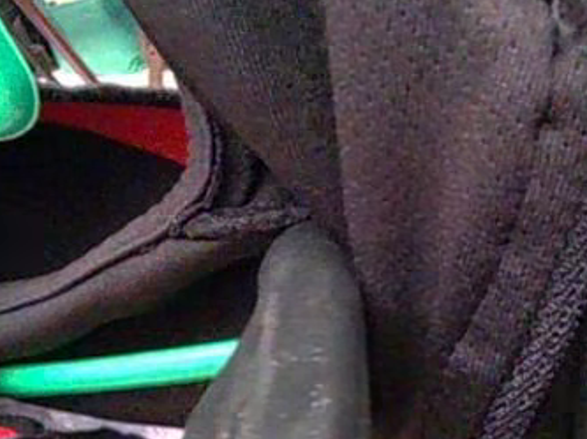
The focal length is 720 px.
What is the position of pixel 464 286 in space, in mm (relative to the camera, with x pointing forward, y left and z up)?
(68, -17, -7)

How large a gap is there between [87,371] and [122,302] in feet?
0.041

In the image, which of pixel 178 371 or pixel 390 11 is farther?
pixel 178 371

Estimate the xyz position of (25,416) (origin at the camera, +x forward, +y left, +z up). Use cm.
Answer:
(12.0, 4.4, -3.3)

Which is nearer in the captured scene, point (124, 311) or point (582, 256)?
point (582, 256)

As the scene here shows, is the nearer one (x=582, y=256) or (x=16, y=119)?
(x=582, y=256)

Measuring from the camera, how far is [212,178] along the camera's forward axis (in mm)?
99

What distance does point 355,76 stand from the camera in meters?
0.064

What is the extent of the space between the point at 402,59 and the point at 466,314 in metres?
0.026

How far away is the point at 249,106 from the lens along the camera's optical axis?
0.078 m

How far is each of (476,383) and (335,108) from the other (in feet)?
0.105

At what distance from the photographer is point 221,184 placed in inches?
3.91

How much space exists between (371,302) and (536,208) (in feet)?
0.066

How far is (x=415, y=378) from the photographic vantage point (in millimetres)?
77

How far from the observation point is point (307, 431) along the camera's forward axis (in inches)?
2.23

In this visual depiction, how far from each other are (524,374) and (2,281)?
0.096 meters

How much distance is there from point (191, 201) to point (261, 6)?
0.036 metres

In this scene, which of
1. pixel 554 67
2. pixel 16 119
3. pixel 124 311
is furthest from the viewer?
pixel 124 311

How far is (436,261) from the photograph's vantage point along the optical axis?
0.068 metres

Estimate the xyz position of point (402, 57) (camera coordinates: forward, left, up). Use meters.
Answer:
(0.062, -0.009, 0.014)

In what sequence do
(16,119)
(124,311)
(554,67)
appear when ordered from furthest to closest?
(124,311) > (16,119) > (554,67)

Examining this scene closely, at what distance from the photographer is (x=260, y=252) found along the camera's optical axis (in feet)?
0.337

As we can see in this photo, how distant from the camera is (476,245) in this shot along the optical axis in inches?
2.58
